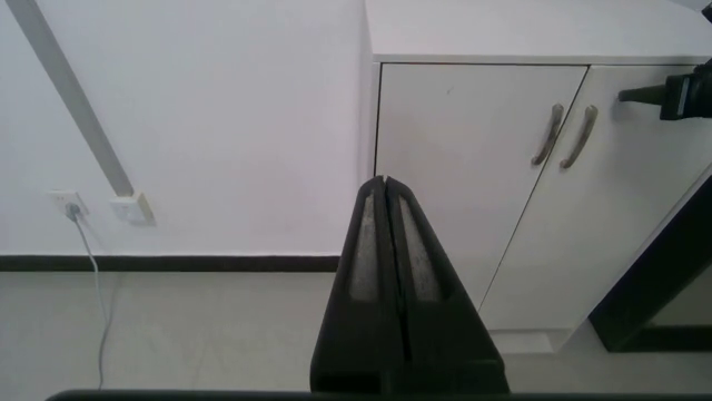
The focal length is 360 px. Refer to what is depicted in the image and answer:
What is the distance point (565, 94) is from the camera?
1.472 ft

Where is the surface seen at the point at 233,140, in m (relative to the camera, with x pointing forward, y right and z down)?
(0.826, -0.276, -0.148)

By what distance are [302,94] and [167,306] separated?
2.470 ft

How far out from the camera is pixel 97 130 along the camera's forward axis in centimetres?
79.5

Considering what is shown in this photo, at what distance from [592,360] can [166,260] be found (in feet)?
4.12

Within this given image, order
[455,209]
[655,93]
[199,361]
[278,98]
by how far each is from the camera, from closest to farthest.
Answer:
1. [655,93]
2. [455,209]
3. [278,98]
4. [199,361]

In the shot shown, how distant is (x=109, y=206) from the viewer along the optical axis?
0.97 meters

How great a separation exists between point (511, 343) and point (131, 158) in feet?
3.54

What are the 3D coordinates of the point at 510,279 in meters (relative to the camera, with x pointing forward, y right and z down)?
(0.727, 0.312, 0.146)

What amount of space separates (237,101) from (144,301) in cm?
70.0

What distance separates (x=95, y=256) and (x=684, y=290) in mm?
1539

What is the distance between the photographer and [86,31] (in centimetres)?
66.1

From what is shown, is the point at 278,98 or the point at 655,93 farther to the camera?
the point at 278,98

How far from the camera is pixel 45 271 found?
1137 mm

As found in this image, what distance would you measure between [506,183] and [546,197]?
8.2 cm

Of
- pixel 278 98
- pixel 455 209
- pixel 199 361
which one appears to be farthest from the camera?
pixel 199 361

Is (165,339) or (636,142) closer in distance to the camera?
(636,142)

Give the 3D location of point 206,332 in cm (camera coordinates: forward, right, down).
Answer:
(100.9, -41.2, 35.1)

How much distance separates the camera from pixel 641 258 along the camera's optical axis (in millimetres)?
845

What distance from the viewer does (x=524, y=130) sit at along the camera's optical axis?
1.583 ft

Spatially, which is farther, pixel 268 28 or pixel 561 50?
pixel 268 28

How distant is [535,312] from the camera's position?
82.7 centimetres

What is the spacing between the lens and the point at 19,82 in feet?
2.39
